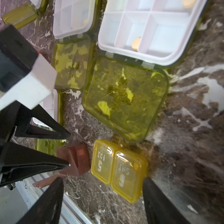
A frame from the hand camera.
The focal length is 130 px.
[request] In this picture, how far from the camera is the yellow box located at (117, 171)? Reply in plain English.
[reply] The scene depth at the yellow box located at (117, 171) is 12.3cm.
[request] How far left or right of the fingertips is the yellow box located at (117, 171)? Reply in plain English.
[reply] In the left-right direction, the yellow box located at (117, 171) is displaced from the claw by 1.5cm to the right.
